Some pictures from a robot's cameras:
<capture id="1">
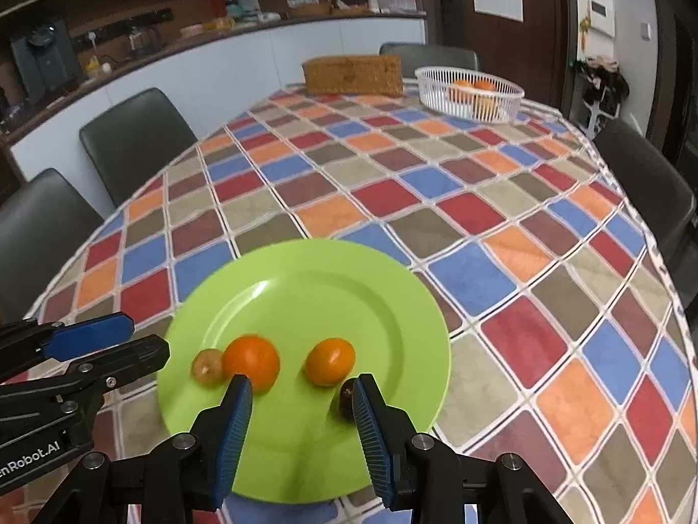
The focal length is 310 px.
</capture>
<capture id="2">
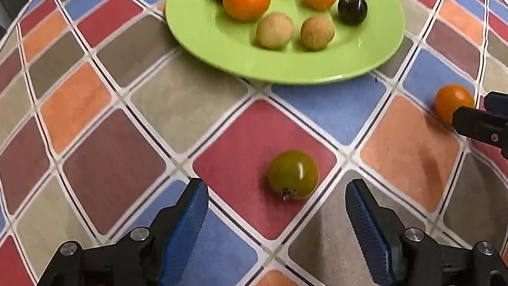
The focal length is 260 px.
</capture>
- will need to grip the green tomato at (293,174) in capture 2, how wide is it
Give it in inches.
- 1.1 in
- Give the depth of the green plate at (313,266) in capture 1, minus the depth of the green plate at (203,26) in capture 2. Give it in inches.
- 3.1 in
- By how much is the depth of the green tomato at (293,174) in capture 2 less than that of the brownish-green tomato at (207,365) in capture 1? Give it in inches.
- 3.0 in
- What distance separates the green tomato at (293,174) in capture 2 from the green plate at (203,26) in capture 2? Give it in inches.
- 5.4 in
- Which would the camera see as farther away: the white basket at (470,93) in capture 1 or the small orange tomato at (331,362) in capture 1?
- The white basket
